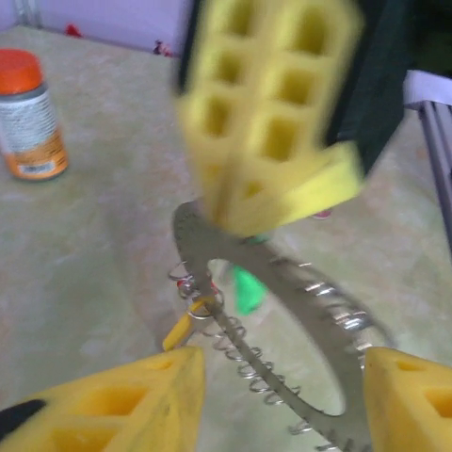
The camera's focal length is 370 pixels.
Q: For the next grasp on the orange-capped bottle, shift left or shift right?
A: Left.
